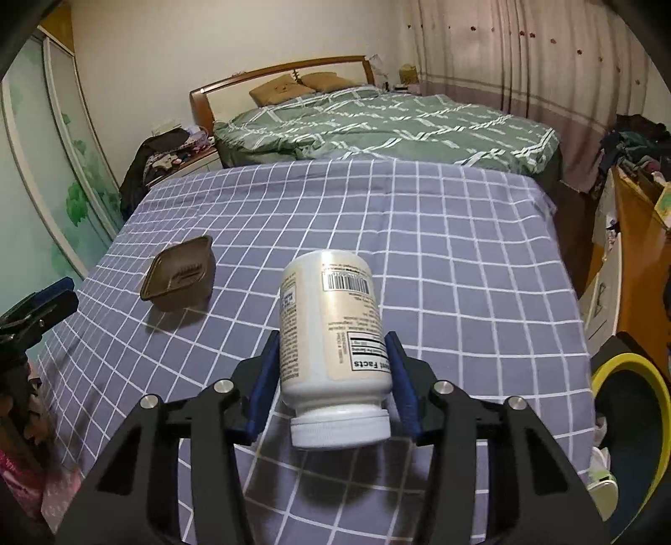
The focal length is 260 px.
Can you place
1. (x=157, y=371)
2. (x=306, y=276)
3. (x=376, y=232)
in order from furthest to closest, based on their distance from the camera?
(x=376, y=232), (x=157, y=371), (x=306, y=276)

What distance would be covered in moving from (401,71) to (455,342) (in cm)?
353.9

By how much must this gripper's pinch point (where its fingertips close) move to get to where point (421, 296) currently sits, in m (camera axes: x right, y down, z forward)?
(0.060, -0.022, 0.041)

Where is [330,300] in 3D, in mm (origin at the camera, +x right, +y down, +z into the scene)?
(-1, 10, 100)

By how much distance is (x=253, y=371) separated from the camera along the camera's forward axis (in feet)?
0.271

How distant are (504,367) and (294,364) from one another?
0.125 meters

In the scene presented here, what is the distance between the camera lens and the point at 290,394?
0.082 m

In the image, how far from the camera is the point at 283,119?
152.1 cm

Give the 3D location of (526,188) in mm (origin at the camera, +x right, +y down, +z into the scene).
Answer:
(216, -95, 215)

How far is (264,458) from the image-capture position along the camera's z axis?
109 mm

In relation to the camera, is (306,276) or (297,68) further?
(297,68)

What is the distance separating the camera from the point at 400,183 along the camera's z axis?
258 millimetres

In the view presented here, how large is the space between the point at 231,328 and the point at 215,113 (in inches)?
88.16

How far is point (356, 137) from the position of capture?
0.959m

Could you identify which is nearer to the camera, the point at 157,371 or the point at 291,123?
the point at 157,371

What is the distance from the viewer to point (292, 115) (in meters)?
1.538

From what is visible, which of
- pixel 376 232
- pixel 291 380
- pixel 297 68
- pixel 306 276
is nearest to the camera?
pixel 291 380

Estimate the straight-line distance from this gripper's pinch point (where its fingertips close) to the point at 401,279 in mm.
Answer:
80

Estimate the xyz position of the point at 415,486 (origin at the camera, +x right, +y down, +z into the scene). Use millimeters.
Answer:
(40, 103, 88)

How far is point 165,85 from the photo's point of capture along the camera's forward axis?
1.310 metres

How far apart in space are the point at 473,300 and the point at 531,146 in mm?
1204

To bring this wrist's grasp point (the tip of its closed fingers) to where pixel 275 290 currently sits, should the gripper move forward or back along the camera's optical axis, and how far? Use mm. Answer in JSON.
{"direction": "forward", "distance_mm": 67}

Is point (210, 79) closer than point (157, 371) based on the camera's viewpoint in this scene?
No

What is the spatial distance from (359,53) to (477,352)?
3.136 meters

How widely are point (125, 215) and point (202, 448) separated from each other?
2.157m

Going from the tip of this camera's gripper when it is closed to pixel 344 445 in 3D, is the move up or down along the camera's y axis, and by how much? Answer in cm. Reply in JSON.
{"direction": "down", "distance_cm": 1.8}

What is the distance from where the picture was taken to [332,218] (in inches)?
9.99
